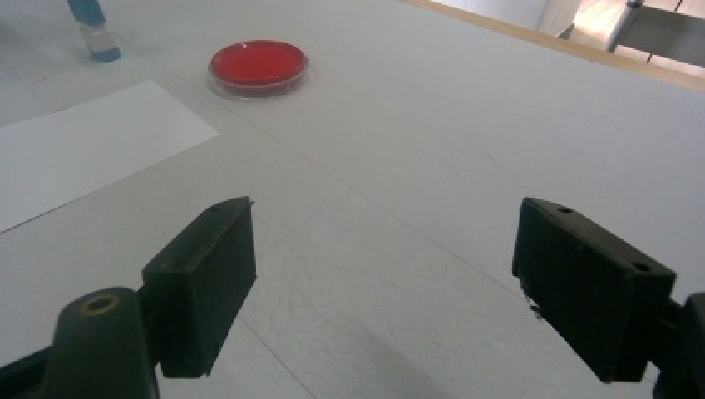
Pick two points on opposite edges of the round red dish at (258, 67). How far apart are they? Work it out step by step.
Real size: about 7.4 cm
Edge pixels: (210, 67), (305, 67)
Apparent size = 305 - 210 = 95 px
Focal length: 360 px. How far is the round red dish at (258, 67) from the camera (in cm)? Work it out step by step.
Depth = focal length * real size / apparent size = 360 * 7.4 / 95 = 28.0 cm
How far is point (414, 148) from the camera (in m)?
0.240
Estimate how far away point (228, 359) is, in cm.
14.0
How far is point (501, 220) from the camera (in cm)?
19.8
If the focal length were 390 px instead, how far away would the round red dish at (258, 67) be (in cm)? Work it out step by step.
Depth = focal length * real size / apparent size = 390 * 7.4 / 95 = 30.4 cm
